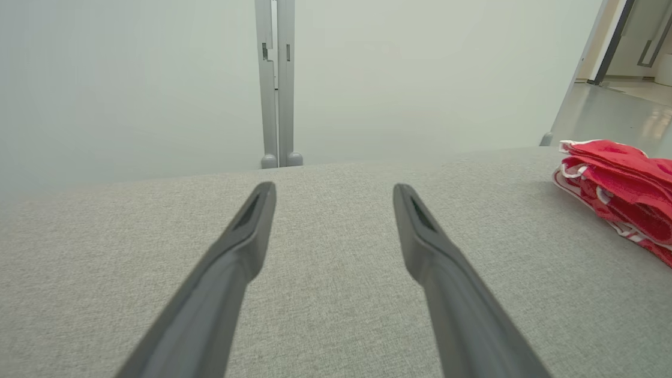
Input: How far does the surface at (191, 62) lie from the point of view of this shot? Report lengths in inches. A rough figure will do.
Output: Approx. 23 in.
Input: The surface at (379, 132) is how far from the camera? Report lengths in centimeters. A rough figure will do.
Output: Approx. 81 cm.
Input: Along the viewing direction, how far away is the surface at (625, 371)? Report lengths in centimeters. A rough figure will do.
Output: Approx. 20 cm.
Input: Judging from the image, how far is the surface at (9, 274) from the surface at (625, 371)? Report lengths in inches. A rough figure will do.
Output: Approx. 19 in.
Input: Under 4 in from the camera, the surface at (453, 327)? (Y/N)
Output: Y.
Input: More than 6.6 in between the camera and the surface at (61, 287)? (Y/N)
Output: Y.
